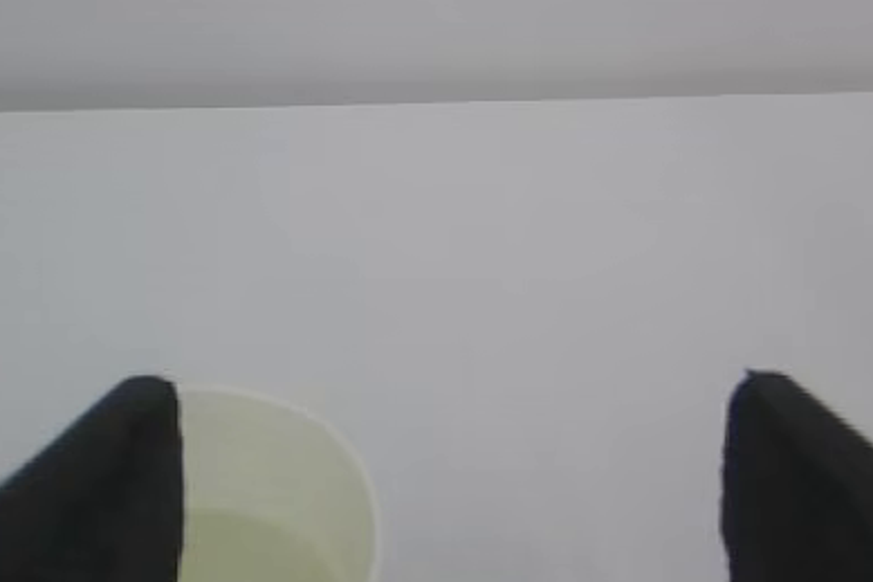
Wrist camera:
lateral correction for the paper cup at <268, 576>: left
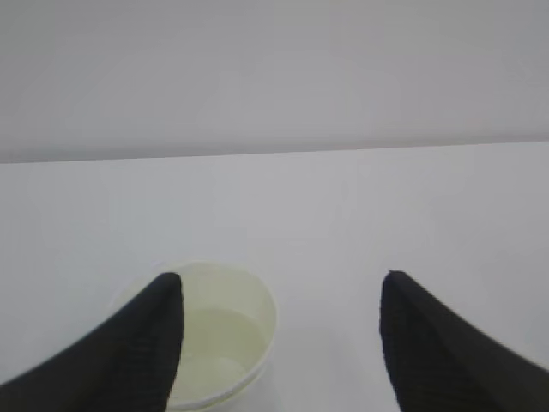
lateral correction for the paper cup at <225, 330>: left
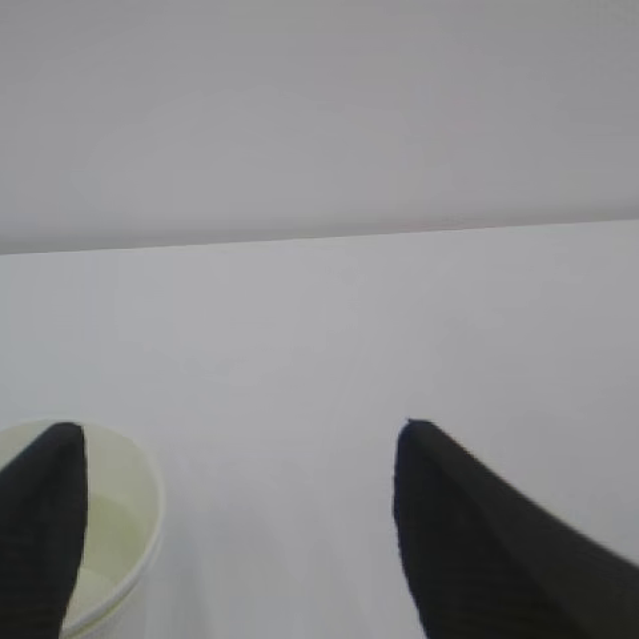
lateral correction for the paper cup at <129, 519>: left
